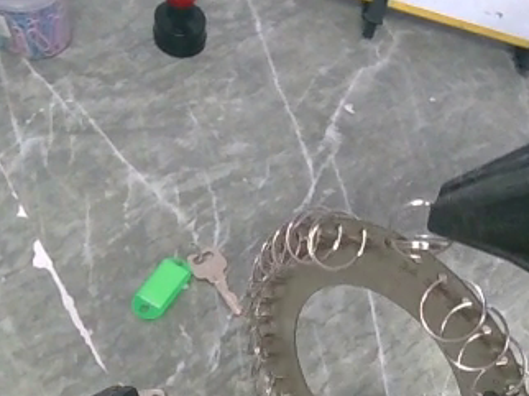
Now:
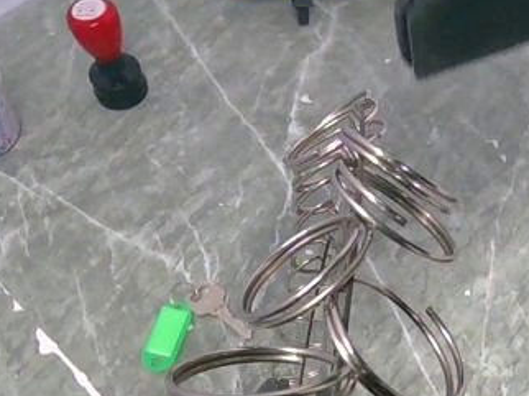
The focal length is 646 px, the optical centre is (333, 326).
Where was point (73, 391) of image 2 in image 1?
[56, 312]
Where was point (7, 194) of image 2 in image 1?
[40, 99]
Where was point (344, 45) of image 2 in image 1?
[397, 70]
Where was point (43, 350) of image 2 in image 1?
[37, 263]
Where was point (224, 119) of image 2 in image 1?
[269, 100]
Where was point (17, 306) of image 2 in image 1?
[22, 212]
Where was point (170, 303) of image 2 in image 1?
[172, 257]
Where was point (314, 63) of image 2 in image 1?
[366, 77]
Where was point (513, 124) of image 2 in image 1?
hidden
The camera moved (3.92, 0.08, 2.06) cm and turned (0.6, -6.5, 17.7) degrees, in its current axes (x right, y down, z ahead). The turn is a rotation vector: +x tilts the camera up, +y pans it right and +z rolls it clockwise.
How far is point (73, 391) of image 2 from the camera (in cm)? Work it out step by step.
Same point in image 1: (56, 312)
Lens distortion: small
With the camera's turn undone = (56, 312) rotated by (-0.6, 6.5, -17.7) degrees = (147, 390)
Parallax in x = 147 − 73 = 74 px
Pixels from centre = 147 − 333 = -186 px
Depth = (focal length × move right − pixels from centre × move ahead) / parallax = (646 × 3.92 − (-186) × 2.06) / 74 = (2532.32 − (-383.16)) / 74 = 2915.48 / 74 = 39.4 cm
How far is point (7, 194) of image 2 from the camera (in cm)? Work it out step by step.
Same point in image 1: (40, 99)
Lens distortion: small
With the camera's turn undone = (40, 99) rotated by (-0.6, 6.5, -17.7) degrees = (74, 201)
Parallax in x = 74 − 7 = 67 px
Pixels from centre = 74 − 333 = -259 px
Depth = (focal length × move right − pixels from centre × move ahead) / parallax = (646 × 3.92 − (-259) × 2.06) / 67 = (2532.32 − (-533.54)) / 67 = 3065.86 / 67 = 45.8 cm
